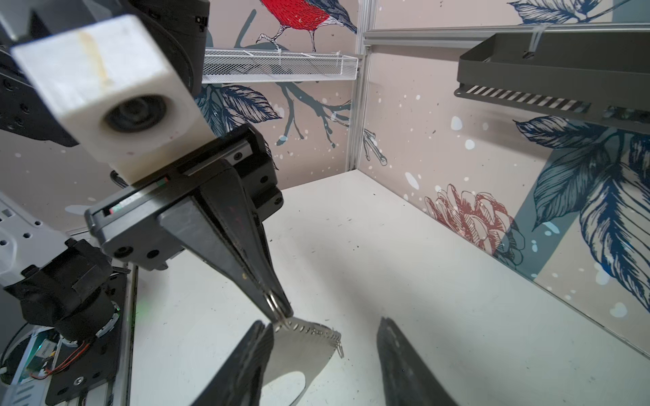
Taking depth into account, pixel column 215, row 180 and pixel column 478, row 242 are 0.676 metres apart.
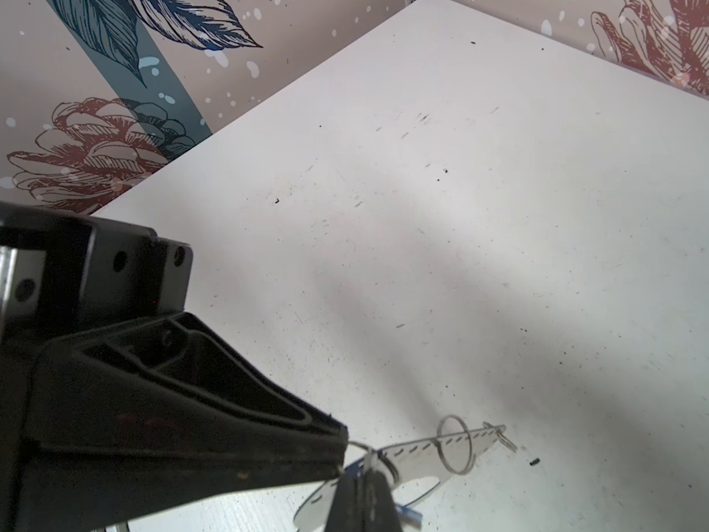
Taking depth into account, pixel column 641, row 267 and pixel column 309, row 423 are 0.355 metres apart.
